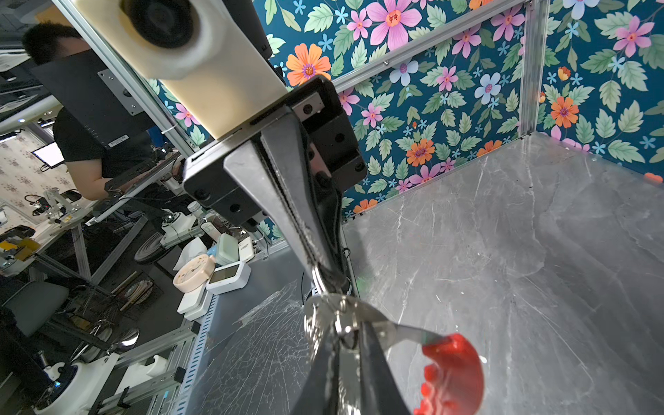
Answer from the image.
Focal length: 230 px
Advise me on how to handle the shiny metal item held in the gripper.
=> Hold it firmly and move it slowly so it doesn't slip or knock against anything nearby.
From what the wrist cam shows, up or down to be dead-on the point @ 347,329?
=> Up
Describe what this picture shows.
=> A robot gripper holds a shiny metal object with a red part over a grey marbled surface, with floral-patterned panels behind it and a cluttered workspace with a person to the left.
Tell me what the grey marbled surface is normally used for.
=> It is normally used as a work surface for placing and handling objects.
